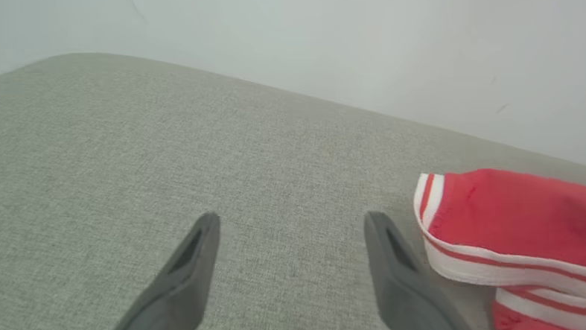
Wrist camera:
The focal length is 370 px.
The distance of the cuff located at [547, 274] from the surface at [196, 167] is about 21.4 cm.
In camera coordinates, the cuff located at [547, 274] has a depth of 16.6 cm.
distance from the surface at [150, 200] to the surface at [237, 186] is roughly 5.6 cm
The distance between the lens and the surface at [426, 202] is 20.8 cm.
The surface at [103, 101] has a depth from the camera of 31.7 cm.
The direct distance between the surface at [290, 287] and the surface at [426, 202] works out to 9.3 cm.
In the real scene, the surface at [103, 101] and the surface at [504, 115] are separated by 56.5 cm, point to point.
